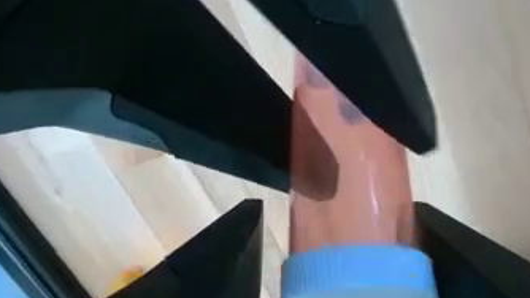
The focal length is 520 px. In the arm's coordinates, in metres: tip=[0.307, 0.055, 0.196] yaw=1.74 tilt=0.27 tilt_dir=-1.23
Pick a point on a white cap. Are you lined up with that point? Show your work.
White cap: at (361, 286)
Spot straight below the gripper: (334, 225)
Gap right in the image ≈ 0.008 m
Gap up in the image ≈ 0.007 m (measured parallel to the ground, though from here the point appears below the landing spot)
Image right, in the arm's axes = (cos(yaw), sin(yaw)) = (cos(1.74), sin(1.74)) = (-0.168, 0.986)
Image up, in the arm's axes = (-sin(yaw), cos(yaw)) = (-0.986, -0.168)
Move = gap right × image right + gap up × image up = 0.008 × (-0.168, 0.986) + 0.007 × (-0.986, -0.168) = (-0.008, 0.007) m
Goal = tip + move = (0.307, 0.055) + (-0.008, 0.007) = (0.299, 0.062) m
Length of the move = √((-0.008)² + 0.007²) = 0.011 m
Lined up (within 0.02 m)? 0.011 < 0.02, so yes
